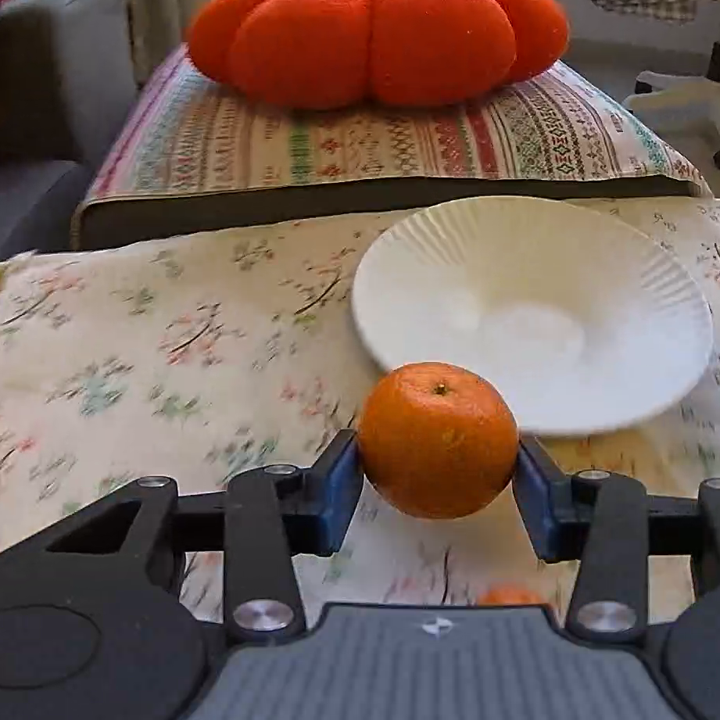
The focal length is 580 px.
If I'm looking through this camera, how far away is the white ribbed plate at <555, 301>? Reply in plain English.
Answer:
The z-distance from the camera to the white ribbed plate at <555, 301> is 37.8 cm.
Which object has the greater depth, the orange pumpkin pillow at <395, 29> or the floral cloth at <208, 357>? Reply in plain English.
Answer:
Of the orange pumpkin pillow at <395, 29> and the floral cloth at <208, 357>, the more remote from the camera is the orange pumpkin pillow.
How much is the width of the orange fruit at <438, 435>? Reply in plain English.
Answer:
The orange fruit at <438, 435> has a width of 3.7 cm.
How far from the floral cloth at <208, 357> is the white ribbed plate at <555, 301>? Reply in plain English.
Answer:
Going straight from the white ribbed plate at <555, 301> to the floral cloth at <208, 357> covers 22.3 cm.
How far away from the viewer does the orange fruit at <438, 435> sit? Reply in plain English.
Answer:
From where the picture was taken, the orange fruit at <438, 435> is about 12.5 cm away.
